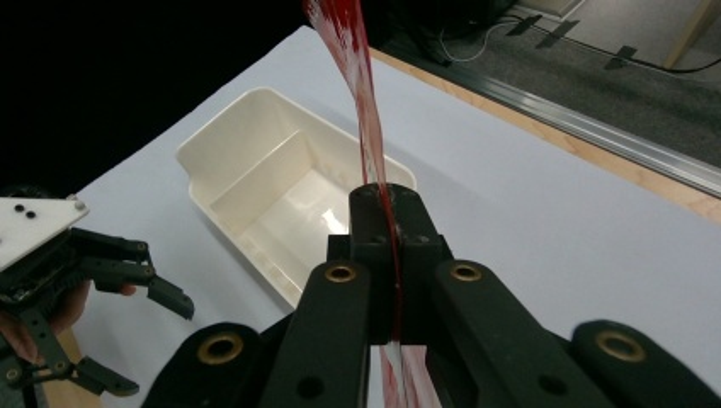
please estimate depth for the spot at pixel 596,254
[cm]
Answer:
32.6 cm or so.
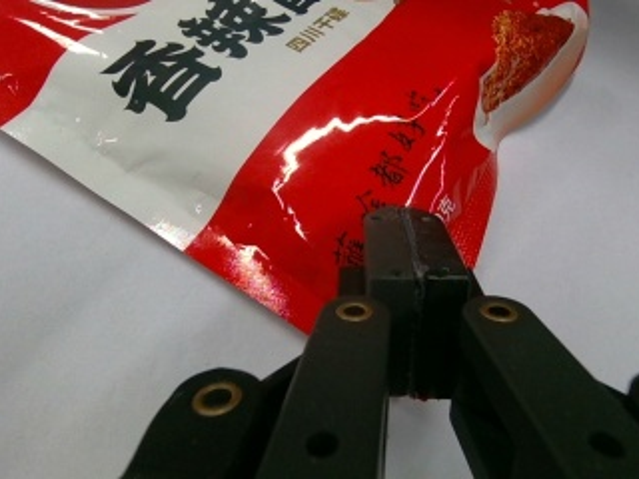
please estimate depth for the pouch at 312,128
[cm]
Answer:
11.4 cm or so.
